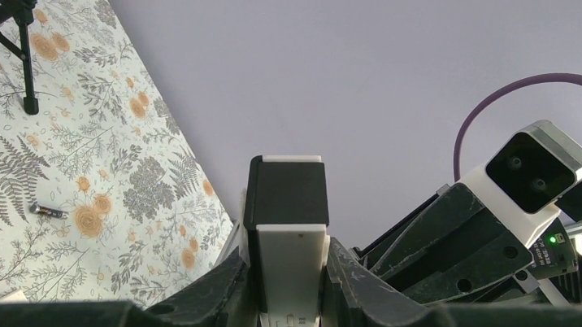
Keeping the remote control @ (293, 285) where it is, which way must the small slim cylinder @ (49, 211) be moved to reach it, right or left?
Right
Answer farther or closer: relative to the camera, which way must the small slim cylinder @ (49, 211) move to reach the remote control @ (293, 285)?
Closer
If the remote control @ (293, 285) is your reference, is the small slim cylinder @ (49, 211) up or down in this image?
Up
